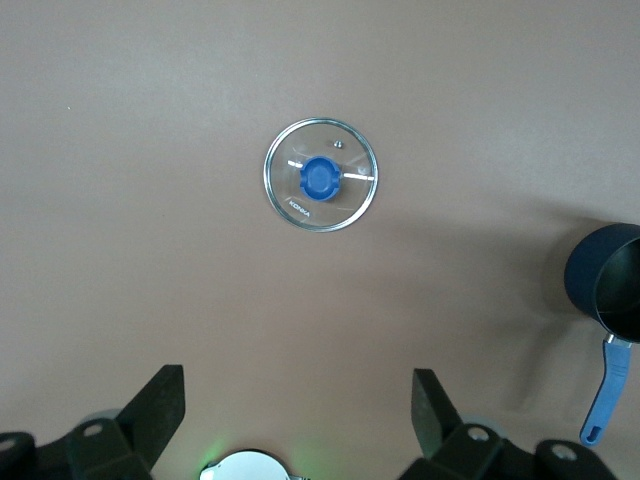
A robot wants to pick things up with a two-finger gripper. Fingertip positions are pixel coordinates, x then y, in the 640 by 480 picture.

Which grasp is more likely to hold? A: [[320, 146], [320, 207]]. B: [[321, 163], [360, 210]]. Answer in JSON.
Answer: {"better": "A", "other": "finger_hits_object"}

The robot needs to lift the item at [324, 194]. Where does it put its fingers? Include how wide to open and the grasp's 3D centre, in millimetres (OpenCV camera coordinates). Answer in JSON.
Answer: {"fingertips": [[294, 167], [345, 187]], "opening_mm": 79, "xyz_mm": [-4, -96, 563]}

